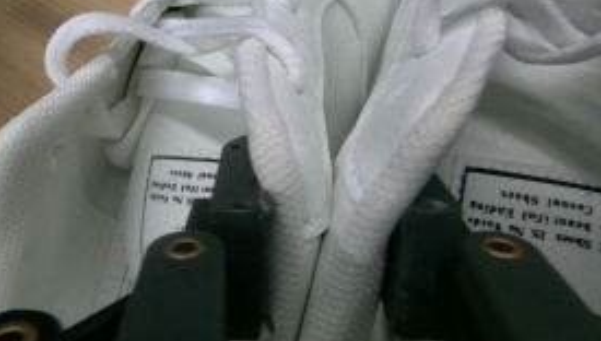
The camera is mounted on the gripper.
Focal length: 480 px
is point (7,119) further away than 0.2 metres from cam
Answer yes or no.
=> yes
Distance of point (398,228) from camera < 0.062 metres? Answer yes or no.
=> no
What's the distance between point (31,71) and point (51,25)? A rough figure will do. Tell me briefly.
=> I'd say 0.03 metres.
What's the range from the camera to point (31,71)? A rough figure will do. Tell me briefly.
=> 0.25 metres or so.
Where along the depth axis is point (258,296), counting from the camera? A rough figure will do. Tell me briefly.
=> 0.08 metres from the camera.
